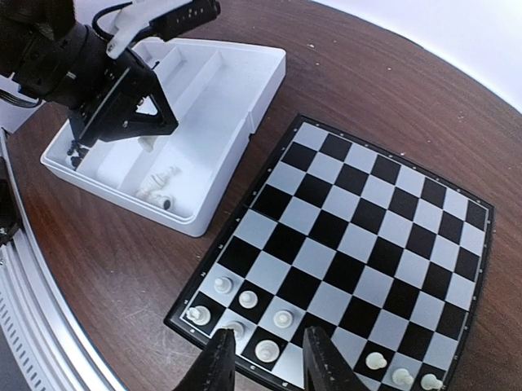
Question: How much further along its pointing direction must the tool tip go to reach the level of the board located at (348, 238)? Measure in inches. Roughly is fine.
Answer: 6 in.

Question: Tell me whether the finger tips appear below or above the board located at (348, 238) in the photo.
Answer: Below.

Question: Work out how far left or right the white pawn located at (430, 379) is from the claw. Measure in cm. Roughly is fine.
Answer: Right by 15 cm.

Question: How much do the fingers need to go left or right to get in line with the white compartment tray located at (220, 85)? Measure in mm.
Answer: Left by 69 mm.

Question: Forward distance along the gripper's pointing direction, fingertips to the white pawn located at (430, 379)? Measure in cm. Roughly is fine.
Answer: 4 cm.

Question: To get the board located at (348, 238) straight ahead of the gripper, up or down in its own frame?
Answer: Down.

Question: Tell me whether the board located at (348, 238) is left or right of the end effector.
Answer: Right.

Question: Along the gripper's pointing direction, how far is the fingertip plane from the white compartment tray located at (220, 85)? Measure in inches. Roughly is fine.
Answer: 14 in.

